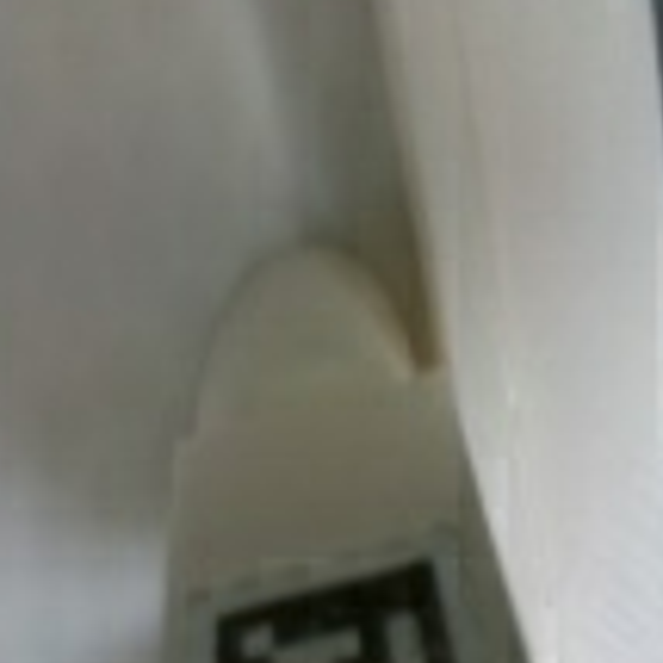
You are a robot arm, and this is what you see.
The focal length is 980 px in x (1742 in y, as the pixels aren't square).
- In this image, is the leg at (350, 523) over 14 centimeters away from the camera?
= Nope.
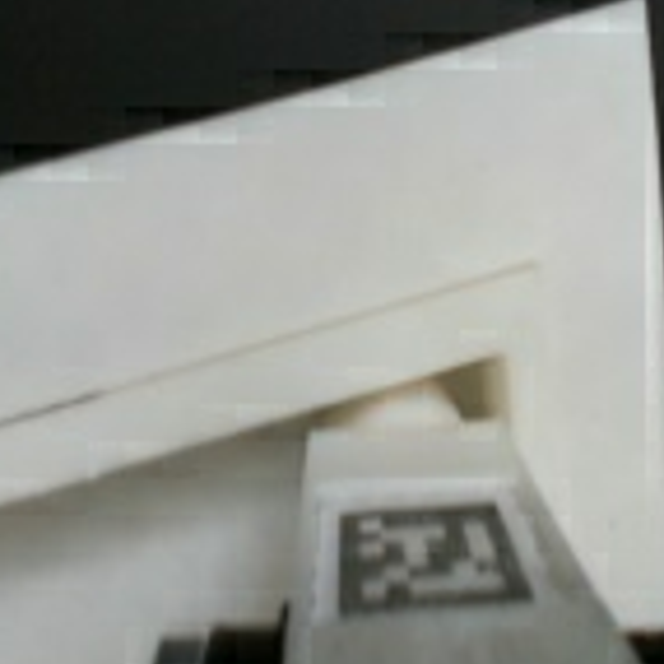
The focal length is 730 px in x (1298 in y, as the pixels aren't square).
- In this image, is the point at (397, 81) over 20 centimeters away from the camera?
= Nope.
